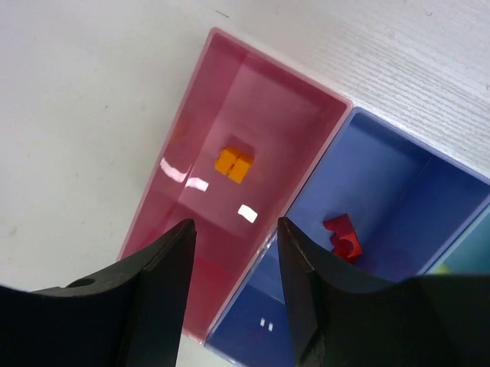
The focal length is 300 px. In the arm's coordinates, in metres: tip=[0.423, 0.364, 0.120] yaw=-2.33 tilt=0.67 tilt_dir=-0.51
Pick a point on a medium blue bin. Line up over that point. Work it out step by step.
Medium blue bin: at (398, 191)
Going straight down, the gripper lands at: (261, 187)
Gap right in the image ≈ 0.096 m
Gap up in the image ≈ 0.001 m
Image right, in the arm's axes = (cos(yaw), sin(yaw)) = (cos(-2.33), sin(-2.33)) = (-0.688, -0.725)
Image up, in the arm's axes = (-sin(yaw), cos(yaw)) = (0.725, -0.688)
Move = gap right · image right + gap up · image up = 0.096 · (-0.688, -0.725) + 0.001 · (0.725, -0.688) = (-0.065, -0.070) m
Goal = tip + move = (0.423, 0.364) + (-0.065, -0.070) = (0.358, 0.294) m
Distance to move = √((-0.065)² + (-0.070)²) = 0.096 m
Lined up to begin with (within 0.02 m)? 0.096 ≥ 0.02, so no
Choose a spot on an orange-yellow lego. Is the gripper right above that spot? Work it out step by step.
Orange-yellow lego: at (233, 163)
Going straight down, the gripper lands at: (261, 187)
Gap right in the image ≈ -0.016 m
Gap up in the image ≈ 0.020 m
Image right, in the arm's axes = (cos(yaw), sin(yaw)) = (cos(-2.33), sin(-2.33)) = (-0.688, -0.725)
Image up, in the arm's axes = (-sin(yaw), cos(yaw)) = (0.725, -0.688)
Move = gap right · image right + gap up · image up = -0.016 · (-0.688, -0.725) + 0.020 · (0.725, -0.688) = (0.026, -0.002) m
Goal = tip + move = (0.423, 0.364) + (0.026, -0.002) = (0.449, 0.362) m
Distance to move = √(0.026² + (-0.002)²) = 0.026 m
Lined up (within 0.02 m)? 0.026 ≥ 0.02, so no
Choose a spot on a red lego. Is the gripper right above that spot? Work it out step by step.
Red lego: at (342, 235)
Going straight down, the gripper lands at: (261, 187)
Gap right in the image ≈ 0.057 m
Gap up in the image ≈ -0.023 m
Image right, in the arm's axes = (cos(yaw), sin(yaw)) = (cos(-2.33), sin(-2.33)) = (-0.688, -0.725)
Image up, in the arm's axes = (-sin(yaw), cos(yaw)) = (0.725, -0.688)
Move = gap right · image right + gap up · image up = 0.057 · (-0.688, -0.725) + (-0.023) · (0.725, -0.688) = (-0.056, -0.026) m
Goal = tip + move = (0.423, 0.364) + (-0.056, -0.026) = (0.367, 0.338) m
Distance to move = √((-0.056)² + (-0.026)²) = 0.062 m
Lined up (within 0.02 m)? 0.062 ≥ 0.02, so no
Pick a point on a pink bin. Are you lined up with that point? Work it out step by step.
Pink bin: at (199, 122)
Going straight down, the gripper lands at: (261, 187)
Gap right in the image ≈ -0.033 m
Gap up in the image ≈ 0.048 m
Image right, in the arm's axes = (cos(yaw), sin(yaw)) = (cos(-2.33), sin(-2.33)) = (-0.688, -0.725)
Image up, in the arm's axes = (-sin(yaw), cos(yaw)) = (0.725, -0.688)
Move = gap right · image right + gap up · image up = -0.033 · (-0.688, -0.725) + 0.048 · (0.725, -0.688) = (0.058, -0.009) m
Goal = tip + move = (0.423, 0.364) + (0.058, -0.009) = (0.481, 0.355) m
Distance to move = √(0.058² + (-0.009)²) = 0.059 m
Lined up (within 0.02 m)? 0.059 ≥ 0.02, so no
